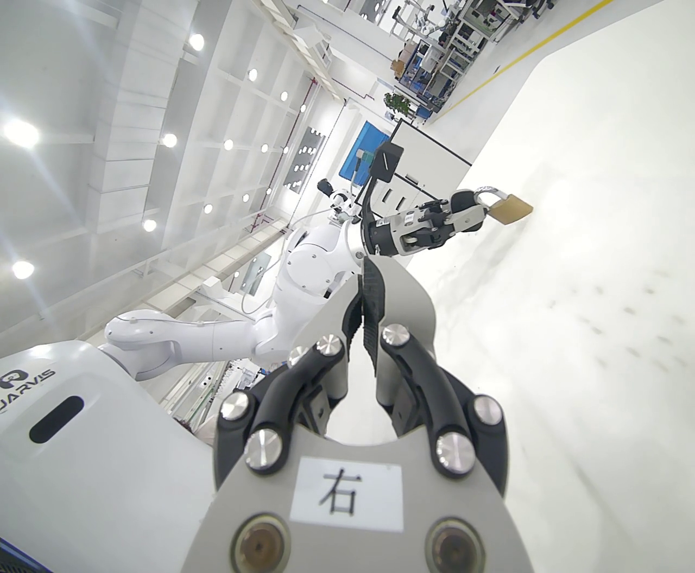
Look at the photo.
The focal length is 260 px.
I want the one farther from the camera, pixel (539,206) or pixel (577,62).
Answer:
Pixel (577,62).
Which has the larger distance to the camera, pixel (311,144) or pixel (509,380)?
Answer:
Pixel (311,144).
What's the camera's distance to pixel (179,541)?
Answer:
28.8 cm.
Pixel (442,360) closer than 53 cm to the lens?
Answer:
Yep.
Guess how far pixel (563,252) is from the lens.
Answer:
21.7 cm.
